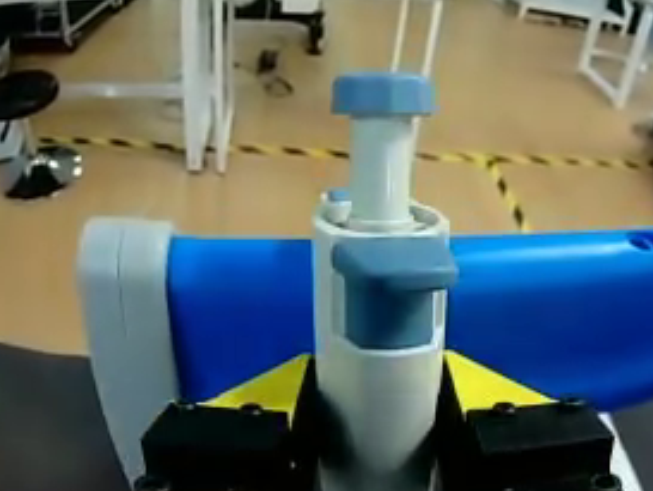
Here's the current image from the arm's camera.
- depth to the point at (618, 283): 0.13 m
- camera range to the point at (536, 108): 2.48 m
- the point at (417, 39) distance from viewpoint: 3.09 m
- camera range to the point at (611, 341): 0.14 m
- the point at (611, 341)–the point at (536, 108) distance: 2.67 m
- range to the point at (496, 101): 2.50 m
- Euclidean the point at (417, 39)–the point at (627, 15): 2.37 m
